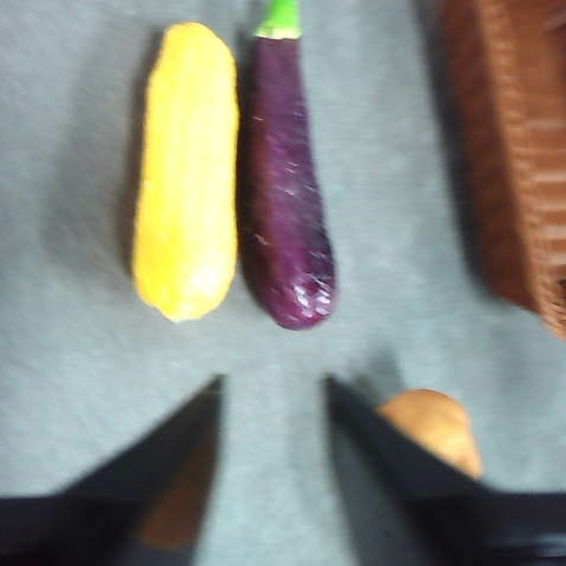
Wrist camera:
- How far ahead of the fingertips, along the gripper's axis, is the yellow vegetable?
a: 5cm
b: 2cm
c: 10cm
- c
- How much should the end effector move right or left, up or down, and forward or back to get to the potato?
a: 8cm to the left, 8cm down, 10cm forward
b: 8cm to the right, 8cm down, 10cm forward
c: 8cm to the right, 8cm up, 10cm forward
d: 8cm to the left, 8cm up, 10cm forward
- b
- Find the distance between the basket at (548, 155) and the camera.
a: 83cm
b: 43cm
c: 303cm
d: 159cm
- b
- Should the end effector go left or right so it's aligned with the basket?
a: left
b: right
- b
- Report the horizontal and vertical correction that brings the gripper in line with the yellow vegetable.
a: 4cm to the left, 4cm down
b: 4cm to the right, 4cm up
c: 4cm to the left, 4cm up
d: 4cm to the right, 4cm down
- c
